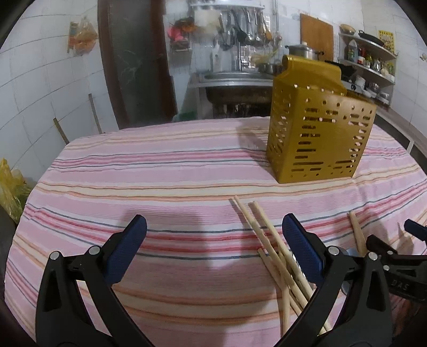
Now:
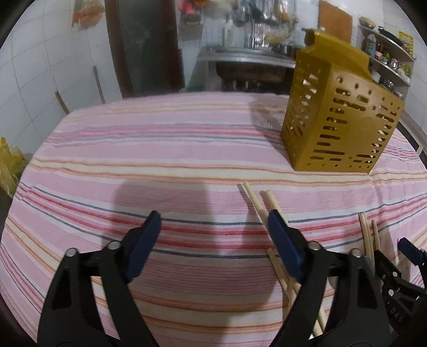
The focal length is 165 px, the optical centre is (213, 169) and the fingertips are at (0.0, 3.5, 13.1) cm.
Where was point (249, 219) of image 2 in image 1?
[241, 226]
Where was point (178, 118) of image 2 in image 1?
[174, 146]
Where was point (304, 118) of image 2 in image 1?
[282, 137]
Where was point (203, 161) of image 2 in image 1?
[198, 182]
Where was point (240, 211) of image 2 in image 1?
[232, 220]
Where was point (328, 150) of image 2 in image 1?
[307, 162]
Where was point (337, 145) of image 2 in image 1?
[315, 156]
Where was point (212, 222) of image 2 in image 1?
[209, 231]
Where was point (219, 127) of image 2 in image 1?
[211, 152]
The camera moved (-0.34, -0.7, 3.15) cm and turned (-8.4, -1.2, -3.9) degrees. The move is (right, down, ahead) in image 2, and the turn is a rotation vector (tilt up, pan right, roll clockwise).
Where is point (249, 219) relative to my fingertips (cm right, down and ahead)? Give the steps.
Match in image 1: (241, 226)
Lens distortion: too large to triangulate
Depth by eye ≈ 14.0 cm
Right of the camera ≈ 3.3 cm
Down from the camera ≈ 4.4 cm
From the fingertips = (right, down, depth) − fingertips = (3.3, 4.4, 14.0) − (0.0, 3.5, 13.1) = (3.3, 0.9, 0.9) cm
Would closing now pinch that exact spot? maybe
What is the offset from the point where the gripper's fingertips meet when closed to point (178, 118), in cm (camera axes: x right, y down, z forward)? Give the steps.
Match in image 1: (174, 146)
Lens distortion: small
With the camera's turn undone = (174, 146) rotated by (8.4, 1.2, 3.9) degrees = (179, 118)
Disparity in x = 179 − 178 = 1 px, too small to triangulate
Depth by eye ≈ 24.6 cm
Right of the camera ≈ -5.5 cm
Down from the camera ≈ -8.0 cm
From the fingertips = (right, down, depth) − fingertips = (-5.5, -8.0, 24.6) − (0.0, 3.5, 13.1) = (-5.5, -11.5, 11.5) cm
Would closing now pinch that exact spot? no
